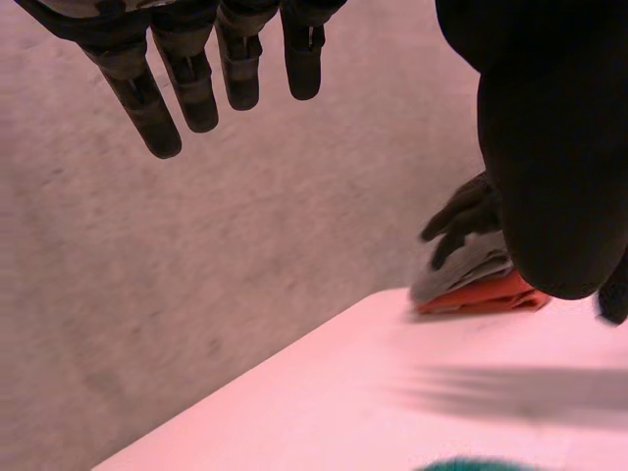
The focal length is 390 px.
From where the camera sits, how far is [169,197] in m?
0.69

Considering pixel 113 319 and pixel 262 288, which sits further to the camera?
pixel 262 288

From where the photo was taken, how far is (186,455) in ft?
1.54

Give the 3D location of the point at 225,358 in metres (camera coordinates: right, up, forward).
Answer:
(-0.163, -0.217, 0.697)

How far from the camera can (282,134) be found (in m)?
0.88

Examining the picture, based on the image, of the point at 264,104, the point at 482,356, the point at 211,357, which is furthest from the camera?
the point at 264,104

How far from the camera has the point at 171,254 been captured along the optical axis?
0.67 m

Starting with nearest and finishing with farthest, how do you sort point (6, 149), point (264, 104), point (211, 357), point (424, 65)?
point (6, 149) → point (211, 357) → point (264, 104) → point (424, 65)

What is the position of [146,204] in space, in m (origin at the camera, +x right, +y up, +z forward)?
(-0.288, 0.059, 0.658)

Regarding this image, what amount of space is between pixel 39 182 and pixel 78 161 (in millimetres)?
65

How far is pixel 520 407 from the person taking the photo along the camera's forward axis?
0.34 m

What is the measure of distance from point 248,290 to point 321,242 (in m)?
0.22

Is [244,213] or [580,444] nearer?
[580,444]

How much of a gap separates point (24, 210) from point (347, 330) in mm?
562

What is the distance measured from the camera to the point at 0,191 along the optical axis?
20.95 inches

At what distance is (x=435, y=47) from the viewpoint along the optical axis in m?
1.44

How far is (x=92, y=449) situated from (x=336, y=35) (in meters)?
1.08

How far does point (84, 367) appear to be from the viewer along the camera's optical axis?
558 mm

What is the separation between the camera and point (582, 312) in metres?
0.47

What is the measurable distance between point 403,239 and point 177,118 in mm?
681

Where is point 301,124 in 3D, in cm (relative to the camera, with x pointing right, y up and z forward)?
(-3.2, 27.7, 92.9)

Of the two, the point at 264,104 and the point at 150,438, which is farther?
the point at 264,104

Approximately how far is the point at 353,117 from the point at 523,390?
0.85 metres
